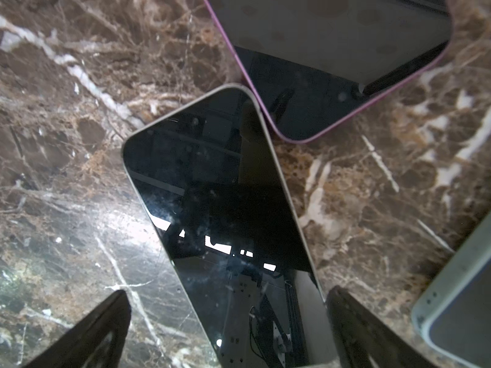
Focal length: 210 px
In my own camera frame, to point at the purple-rimmed phone at (333, 63) I have to go up.
In the end effector's own frame, reaching the silver-rimmed phone at (221, 206) takes a move of 2 millimeters left, 32 millimeters up and 23 millimeters forward.
Projected onto the approach axis, the distance from the fingertips to the purple-rimmed phone at (333, 63) comes to 29 millimeters.
From the hand's current position, the purple-rimmed phone at (333, 63) is to the right.
